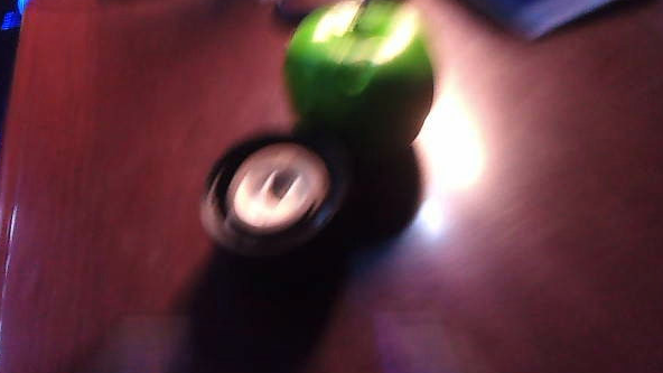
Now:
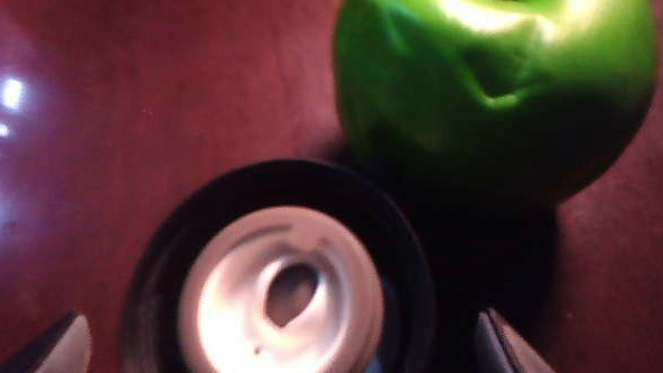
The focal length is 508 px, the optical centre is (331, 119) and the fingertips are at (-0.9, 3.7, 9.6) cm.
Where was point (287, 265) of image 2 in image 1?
[279, 173]
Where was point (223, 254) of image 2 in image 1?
[247, 171]
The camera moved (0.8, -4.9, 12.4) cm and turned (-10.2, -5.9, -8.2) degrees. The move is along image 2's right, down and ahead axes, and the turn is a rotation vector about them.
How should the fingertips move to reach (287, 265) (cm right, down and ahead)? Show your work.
Same point in image 1: (279, 173)
Lens distortion: small
Corrected for the turn = (279, 173) rotated by (10.2, 5.9, 8.2) degrees = (331, 78)
Disparity in y = 78 - 265 = -187 px
Pixels from centre = 78 - 119 = -41 px
Depth = (focal length * move down - pixels from centre * move ahead) / disparity = (508 * (-4.9) - (-41) * 12.4) / (-187) = (-2489.2 - (-508.4)) / (-187) = -1980.8 / (-187) = 10.6 cm
Right of the camera = (x - centre x) * depth / focal length = (287 - 331) * 10.6 / 508 = -0.9 cm
Down from the camera = (y - centre y) * depth / focal length = (265 - 119) * 10.6 / 508 = 3.0 cm
Offset = (right, down, depth) - fingertips = (-0.9, 3.0, 10.6) - (-0.9, 3.7, 9.6) = (0.0, -0.7, 1.0) cm
Between the fingers? maybe
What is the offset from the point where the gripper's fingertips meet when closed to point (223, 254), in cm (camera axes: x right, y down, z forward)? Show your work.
Same point in image 1: (247, 171)
Lens distortion: small
Corrected for the turn = (247, 171) rotated by (10.2, 5.9, 8.2) degrees = (300, 72)
Disparity in y = 72 - 254 = -182 px
Pixels from centre = 72 - 119 = -47 px
Depth = (focal length * move down - pixels from centre * move ahead) / disparity = (508 * (-4.9) - (-47) * 12.4) / (-182) = (-2489.2 - (-582.8)) / (-182) = -1906.4 / (-182) = 10.5 cm
Right of the camera = (x - centre x) * depth / focal length = (223 - 331) * 10.5 / 508 = -2.2 cm
Down from the camera = (y - centre y) * depth / focal length = (254 - 119) * 10.5 / 508 = 2.8 cm
Offset = (right, down, depth) - fingertips = (-2.2, 2.8, 10.5) - (-0.9, 3.7, 9.6) = (-1.3, -0.9, 0.9) cm
Between the fingers? maybe
